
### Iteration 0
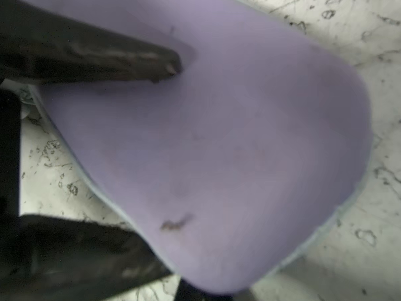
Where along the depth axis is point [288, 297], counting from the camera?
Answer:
about 9.2 cm
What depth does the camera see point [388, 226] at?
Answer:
about 8.2 cm
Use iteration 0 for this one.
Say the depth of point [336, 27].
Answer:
about 9.7 cm
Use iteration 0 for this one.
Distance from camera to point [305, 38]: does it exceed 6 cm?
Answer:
yes

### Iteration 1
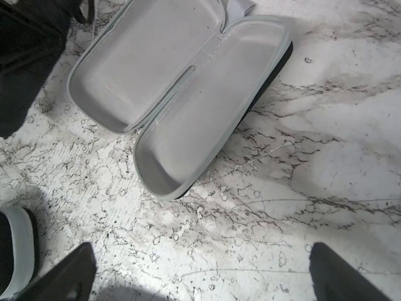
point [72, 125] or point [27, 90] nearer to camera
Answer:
point [27, 90]

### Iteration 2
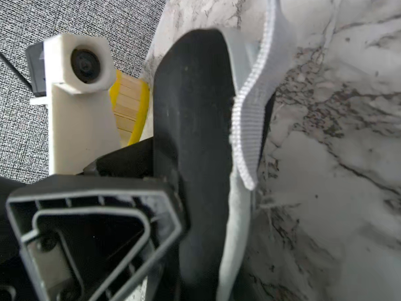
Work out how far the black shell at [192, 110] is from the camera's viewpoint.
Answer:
about 6.7 cm
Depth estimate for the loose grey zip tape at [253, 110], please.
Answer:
about 6.1 cm
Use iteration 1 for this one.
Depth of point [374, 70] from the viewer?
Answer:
about 19.2 cm
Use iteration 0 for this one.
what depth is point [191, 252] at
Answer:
about 7.3 cm
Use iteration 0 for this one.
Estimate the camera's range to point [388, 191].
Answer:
about 8.3 cm
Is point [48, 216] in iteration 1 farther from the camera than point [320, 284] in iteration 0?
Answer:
yes
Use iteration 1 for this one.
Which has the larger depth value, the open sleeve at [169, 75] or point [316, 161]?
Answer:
the open sleeve at [169, 75]
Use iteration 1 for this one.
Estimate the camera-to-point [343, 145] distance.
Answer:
about 19.0 cm
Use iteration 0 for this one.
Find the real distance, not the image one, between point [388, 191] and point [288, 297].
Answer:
about 5.3 cm
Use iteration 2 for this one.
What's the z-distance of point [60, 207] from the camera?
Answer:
about 8.2 cm
